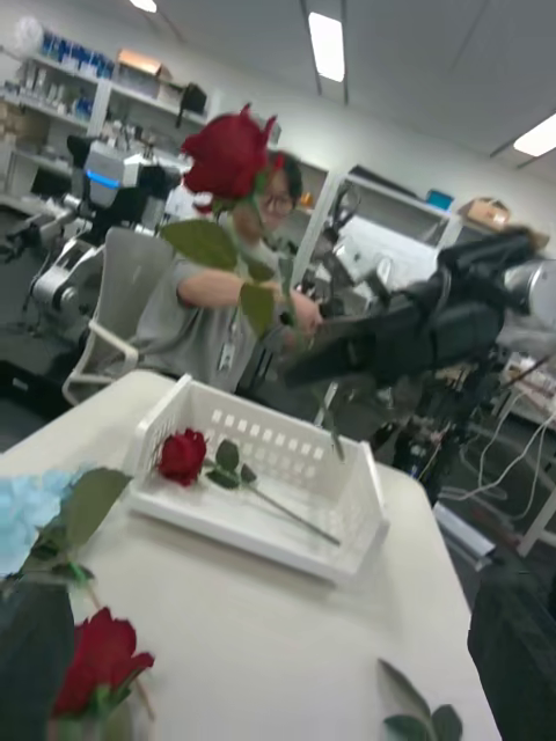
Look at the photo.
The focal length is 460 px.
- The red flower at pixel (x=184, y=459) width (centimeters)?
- Just about 6.3 centimetres.
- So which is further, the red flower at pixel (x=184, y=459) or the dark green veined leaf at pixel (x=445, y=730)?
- The red flower is deeper.
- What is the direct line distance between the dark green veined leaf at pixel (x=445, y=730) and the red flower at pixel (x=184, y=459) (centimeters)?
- ~45.2 centimetres
